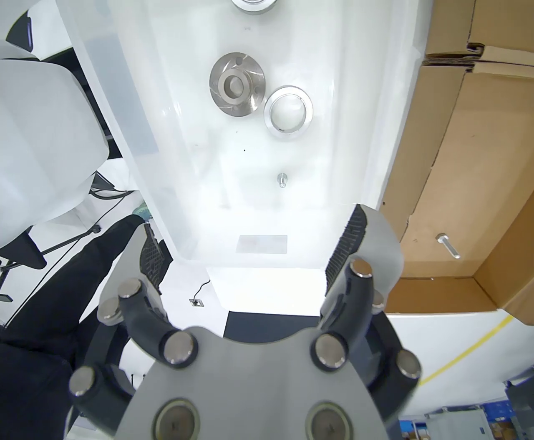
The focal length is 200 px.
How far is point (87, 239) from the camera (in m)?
1.244
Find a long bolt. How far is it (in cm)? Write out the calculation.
Pixel: (448, 246)
Edges: (438, 234), (460, 256)
Apparent span = √((460 - 438)² + (256 - 234)²) = 31 px
Physical span ≈ 3.9 cm
Distance from the camera = focal length · physical span / apparent span = 200 · 3.9 / 31 = 25.2 cm
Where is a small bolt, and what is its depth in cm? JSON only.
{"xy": [283, 180], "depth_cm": 25.0}
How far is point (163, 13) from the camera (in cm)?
17.3
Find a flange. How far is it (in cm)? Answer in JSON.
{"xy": [238, 83], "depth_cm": 18.8}
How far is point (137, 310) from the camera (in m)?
0.069
